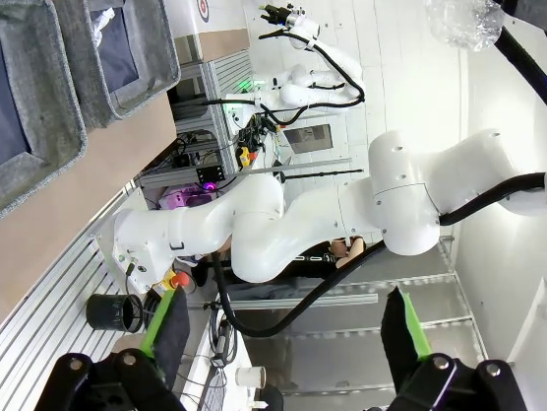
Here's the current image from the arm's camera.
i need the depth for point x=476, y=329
roughly 2.970 m
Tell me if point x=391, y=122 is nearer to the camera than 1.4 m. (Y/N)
N
